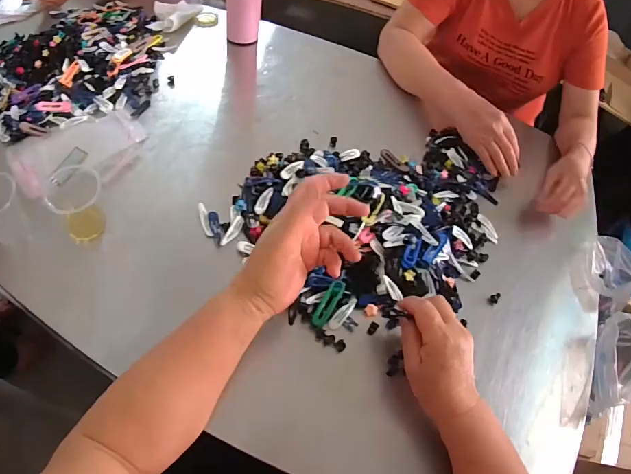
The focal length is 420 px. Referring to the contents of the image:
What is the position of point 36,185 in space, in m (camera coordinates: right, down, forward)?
(-0.373, -0.061, 0.477)

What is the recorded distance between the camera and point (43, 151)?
1.664ft

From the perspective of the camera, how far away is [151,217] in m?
0.49

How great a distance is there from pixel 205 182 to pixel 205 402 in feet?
0.95

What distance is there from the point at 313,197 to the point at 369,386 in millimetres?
235

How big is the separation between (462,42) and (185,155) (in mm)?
565

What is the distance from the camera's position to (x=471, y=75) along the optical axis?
2.570ft

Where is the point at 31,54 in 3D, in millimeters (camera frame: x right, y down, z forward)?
(-500, -320, 577)

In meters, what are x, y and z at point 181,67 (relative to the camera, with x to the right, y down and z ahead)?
(-0.228, -0.294, 0.667)

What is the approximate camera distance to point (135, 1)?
0.80 m

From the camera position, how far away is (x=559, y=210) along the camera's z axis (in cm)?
54.2

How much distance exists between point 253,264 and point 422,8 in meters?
0.62

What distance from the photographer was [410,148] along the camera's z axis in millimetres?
641

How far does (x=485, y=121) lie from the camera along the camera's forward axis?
591 millimetres

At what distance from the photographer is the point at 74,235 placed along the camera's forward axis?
46.0 cm

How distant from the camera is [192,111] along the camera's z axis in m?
0.61
